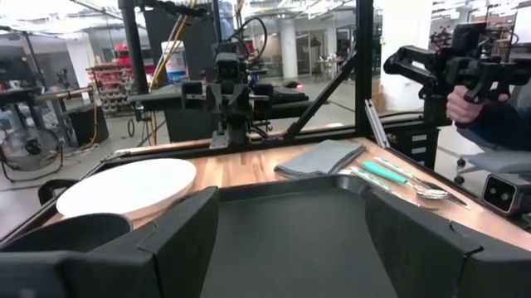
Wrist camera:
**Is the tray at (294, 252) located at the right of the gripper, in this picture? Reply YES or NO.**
YES

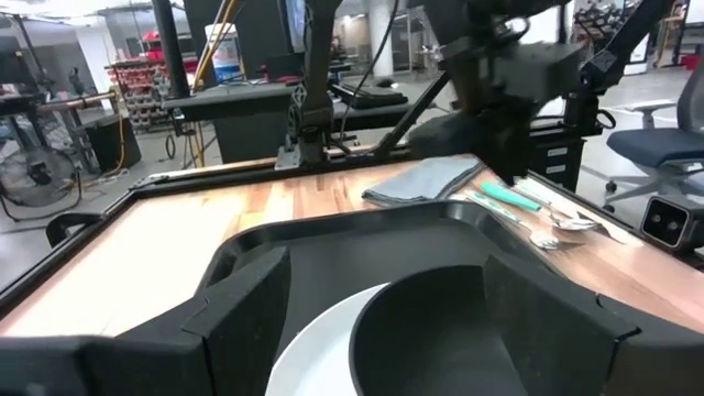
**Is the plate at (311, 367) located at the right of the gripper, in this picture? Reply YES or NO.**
NO

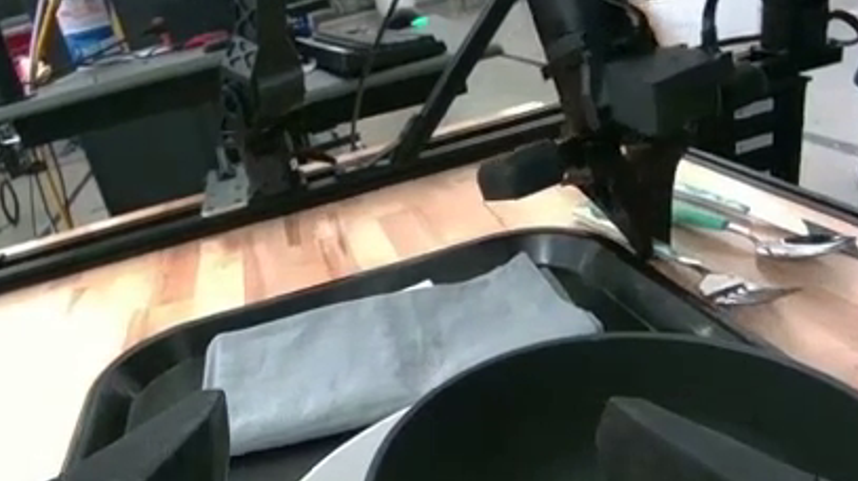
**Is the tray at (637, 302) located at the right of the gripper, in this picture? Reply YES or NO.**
YES

